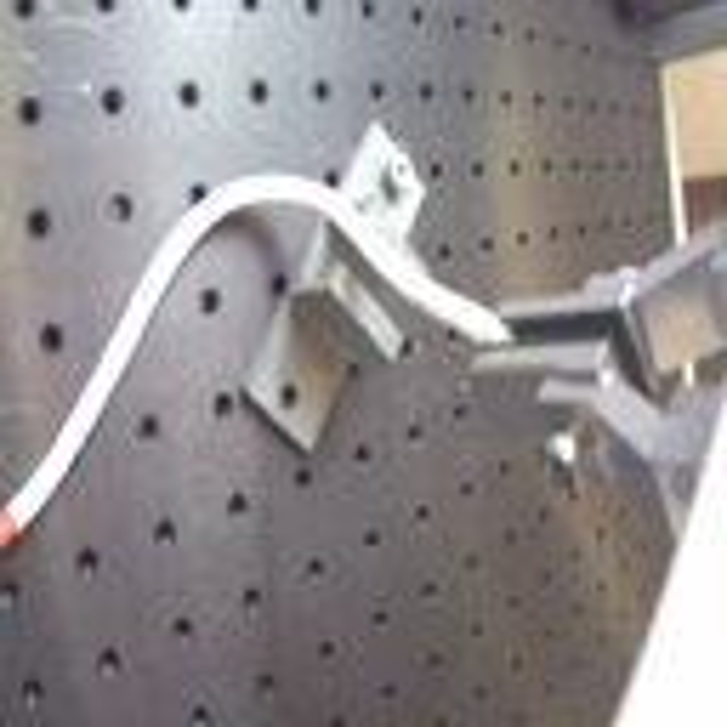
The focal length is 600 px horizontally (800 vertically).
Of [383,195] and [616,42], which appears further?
[616,42]

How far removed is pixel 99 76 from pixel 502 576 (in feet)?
0.729

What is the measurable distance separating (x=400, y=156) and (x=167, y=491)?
0.395 feet

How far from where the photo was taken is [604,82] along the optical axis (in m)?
0.311

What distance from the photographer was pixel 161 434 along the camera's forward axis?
6.73 inches

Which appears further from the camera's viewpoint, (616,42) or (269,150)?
(616,42)

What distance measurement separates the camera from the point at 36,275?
0.148 m

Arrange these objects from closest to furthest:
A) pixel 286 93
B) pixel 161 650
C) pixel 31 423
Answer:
pixel 31 423 < pixel 161 650 < pixel 286 93

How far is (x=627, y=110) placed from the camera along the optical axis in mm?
327

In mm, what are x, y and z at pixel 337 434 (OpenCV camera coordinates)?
(-11, 17, 209)

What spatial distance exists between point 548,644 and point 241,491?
0.599 feet

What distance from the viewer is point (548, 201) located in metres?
0.278

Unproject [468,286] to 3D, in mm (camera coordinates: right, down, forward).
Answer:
(41, -25, 245)

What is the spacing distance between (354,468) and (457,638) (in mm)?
81

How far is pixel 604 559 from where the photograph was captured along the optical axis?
31.5cm

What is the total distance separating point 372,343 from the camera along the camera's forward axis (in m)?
0.182

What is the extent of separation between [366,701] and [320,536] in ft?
0.186

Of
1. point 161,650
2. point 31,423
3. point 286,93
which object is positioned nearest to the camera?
point 31,423

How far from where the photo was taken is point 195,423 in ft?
0.583

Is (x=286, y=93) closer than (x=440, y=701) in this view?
Yes

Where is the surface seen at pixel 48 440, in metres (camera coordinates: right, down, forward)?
(-0.090, 0.015, 0.150)

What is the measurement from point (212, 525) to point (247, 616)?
0.027 m

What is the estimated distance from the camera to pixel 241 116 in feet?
0.602
